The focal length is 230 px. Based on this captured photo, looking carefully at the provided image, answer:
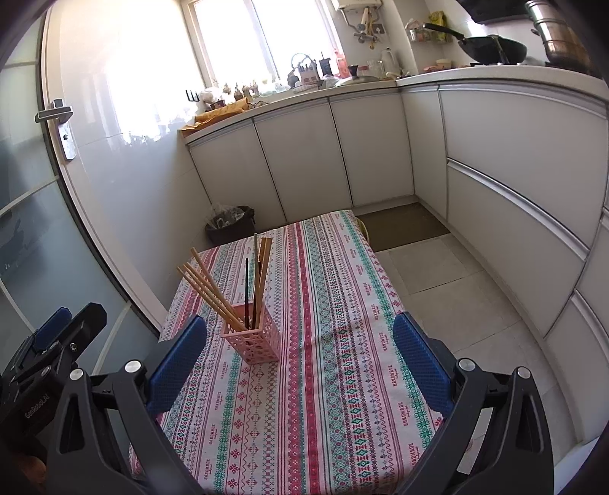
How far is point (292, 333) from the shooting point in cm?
45.5

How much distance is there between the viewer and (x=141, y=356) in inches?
17.72

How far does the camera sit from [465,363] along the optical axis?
64 millimetres

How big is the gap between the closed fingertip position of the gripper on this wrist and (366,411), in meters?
0.271

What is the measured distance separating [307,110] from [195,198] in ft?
2.425

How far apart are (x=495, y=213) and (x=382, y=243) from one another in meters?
0.603

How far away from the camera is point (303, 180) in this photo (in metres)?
1.251

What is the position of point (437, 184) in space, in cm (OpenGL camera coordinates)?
(66.5, 32.6, -96.8)

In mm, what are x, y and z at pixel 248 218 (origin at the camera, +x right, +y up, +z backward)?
(-262, 168, -1162)

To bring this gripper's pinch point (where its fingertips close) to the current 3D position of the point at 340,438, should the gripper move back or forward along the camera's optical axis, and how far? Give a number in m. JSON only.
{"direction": "forward", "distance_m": 0.126}

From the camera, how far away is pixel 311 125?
3.551 ft

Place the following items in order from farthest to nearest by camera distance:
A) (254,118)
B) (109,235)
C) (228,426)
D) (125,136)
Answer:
(254,118) → (125,136) → (109,235) → (228,426)

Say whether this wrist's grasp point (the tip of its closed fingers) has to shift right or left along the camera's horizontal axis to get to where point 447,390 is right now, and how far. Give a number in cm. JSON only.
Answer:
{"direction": "right", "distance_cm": 4.9}

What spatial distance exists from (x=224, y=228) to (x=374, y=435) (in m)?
1.046

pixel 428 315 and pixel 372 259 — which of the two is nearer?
pixel 372 259

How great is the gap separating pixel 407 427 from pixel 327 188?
3.953ft

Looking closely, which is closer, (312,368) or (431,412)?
(431,412)

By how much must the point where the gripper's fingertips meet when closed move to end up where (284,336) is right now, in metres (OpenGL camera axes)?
(-0.033, -0.134, -0.326)

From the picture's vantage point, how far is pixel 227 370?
0.409 metres

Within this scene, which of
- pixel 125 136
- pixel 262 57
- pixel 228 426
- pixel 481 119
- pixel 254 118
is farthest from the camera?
pixel 262 57

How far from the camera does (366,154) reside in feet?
3.827

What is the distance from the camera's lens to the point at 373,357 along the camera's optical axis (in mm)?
356

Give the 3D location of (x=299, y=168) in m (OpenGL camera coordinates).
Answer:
(-0.004, 0.451, -1.211)

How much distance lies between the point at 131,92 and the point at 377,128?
48.22 inches

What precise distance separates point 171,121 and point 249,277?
0.986 meters

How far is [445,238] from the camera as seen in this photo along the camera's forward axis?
100.8 centimetres
